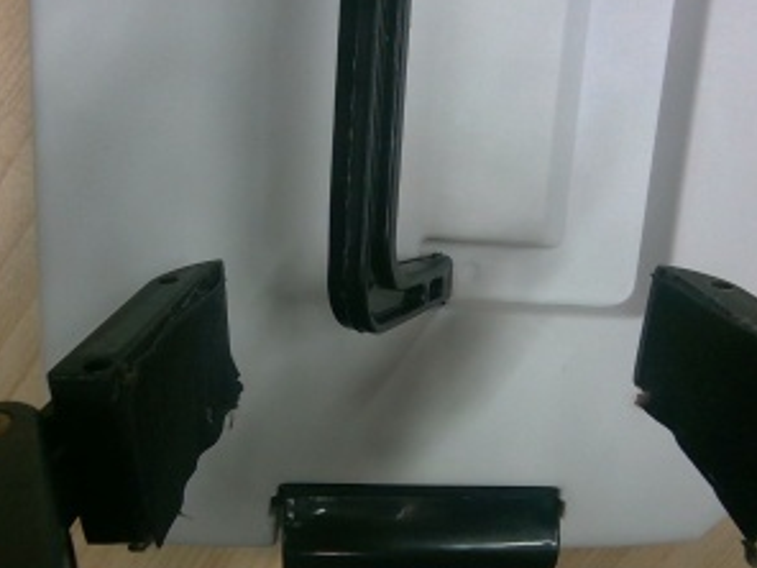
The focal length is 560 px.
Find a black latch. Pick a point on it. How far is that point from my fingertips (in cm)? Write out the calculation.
Where the fingertips would meet: at (431, 316), depth ≈ 11.4 cm
Black latch: at (418, 530), depth ≈ 13.1 cm
Ahead = object depth - fingertip depth = 13.1 - 11.4 = 1.7 cm
Right of the fingertips ≈ -0.1 cm
Down from the fingertips ≈ 5.2 cm
Straight-line distance = sqrt(ahead^2 + right^2 + down^2) = sqrt(1.7^2 + (-0.1)^2 + 5.2^2) = 5.5 cm
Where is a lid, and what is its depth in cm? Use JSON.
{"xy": [159, 126], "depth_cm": 11.6}
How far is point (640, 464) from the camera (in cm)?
13.7
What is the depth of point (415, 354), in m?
0.129
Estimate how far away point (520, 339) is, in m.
0.131
